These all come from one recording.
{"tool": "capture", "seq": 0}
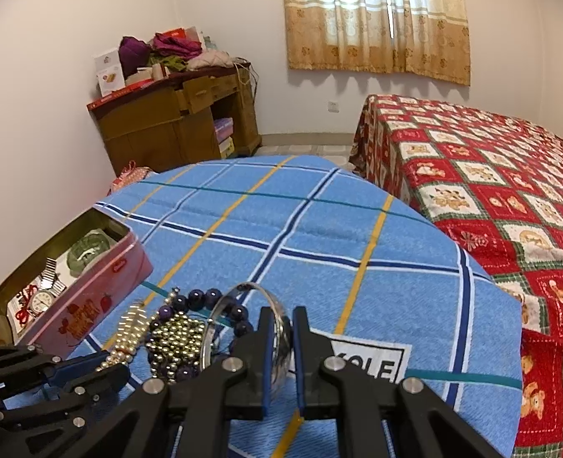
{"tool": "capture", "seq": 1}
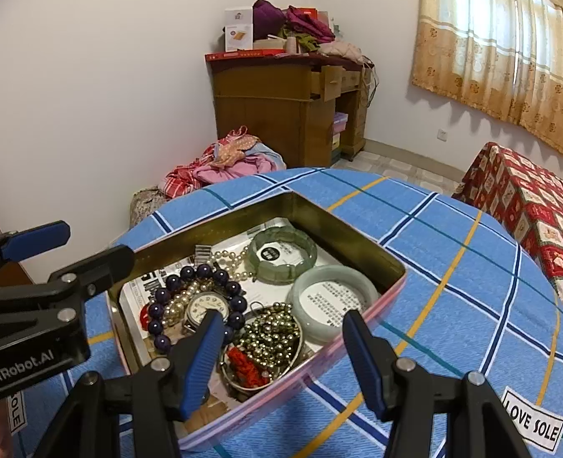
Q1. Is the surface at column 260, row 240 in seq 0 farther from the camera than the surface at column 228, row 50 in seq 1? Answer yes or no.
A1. no

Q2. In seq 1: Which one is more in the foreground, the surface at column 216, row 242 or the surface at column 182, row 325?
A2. surface at column 182, row 325

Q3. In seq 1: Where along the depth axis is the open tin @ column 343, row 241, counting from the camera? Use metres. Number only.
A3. 0.227

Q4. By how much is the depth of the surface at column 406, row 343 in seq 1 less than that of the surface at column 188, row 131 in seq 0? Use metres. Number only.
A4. 0.968

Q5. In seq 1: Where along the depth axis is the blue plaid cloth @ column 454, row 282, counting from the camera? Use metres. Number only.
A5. 0.212

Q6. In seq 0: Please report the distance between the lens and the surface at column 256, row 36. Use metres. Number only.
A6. 1.661

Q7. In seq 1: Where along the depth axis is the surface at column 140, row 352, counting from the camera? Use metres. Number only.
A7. 0.155

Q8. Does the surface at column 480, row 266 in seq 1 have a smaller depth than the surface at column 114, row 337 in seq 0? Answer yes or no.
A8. no

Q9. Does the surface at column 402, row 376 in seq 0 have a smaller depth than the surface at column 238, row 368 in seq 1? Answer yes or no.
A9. yes

